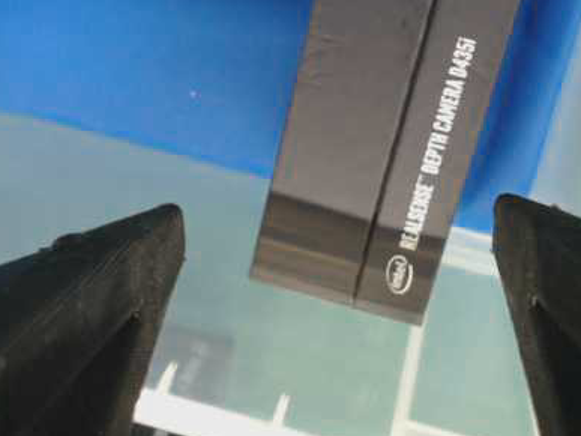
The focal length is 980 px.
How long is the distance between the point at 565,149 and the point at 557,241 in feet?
0.693

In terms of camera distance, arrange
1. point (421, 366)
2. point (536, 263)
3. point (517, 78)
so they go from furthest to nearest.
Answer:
point (517, 78) → point (421, 366) → point (536, 263)

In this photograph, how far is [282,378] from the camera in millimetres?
286

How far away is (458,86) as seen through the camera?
0.834ft

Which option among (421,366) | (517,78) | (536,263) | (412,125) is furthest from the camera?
(517,78)

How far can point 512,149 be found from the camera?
13.84 inches

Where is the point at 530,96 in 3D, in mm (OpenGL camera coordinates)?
(86, 43, -343)

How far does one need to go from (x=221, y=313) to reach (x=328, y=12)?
120 mm

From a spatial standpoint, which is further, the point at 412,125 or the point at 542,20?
the point at 542,20

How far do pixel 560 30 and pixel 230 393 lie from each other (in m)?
0.168

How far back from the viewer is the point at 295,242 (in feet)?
0.907

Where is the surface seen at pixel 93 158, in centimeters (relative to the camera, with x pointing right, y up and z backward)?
(-7.8, 2.4, -39.4)

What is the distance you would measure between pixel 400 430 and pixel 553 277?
0.460 feet

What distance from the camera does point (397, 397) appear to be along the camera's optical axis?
278mm

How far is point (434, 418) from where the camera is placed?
26.7cm

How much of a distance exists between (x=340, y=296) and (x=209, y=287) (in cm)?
8.5

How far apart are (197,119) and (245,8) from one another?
0.046 metres

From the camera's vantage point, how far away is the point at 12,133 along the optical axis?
15.61 inches

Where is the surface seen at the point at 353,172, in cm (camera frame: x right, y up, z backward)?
(1.7, 1.3, -26.7)

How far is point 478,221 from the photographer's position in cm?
36.4

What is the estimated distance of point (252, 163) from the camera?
14.48 inches

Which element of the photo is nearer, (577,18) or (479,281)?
(577,18)

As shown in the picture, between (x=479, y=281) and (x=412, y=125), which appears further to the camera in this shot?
(x=479, y=281)
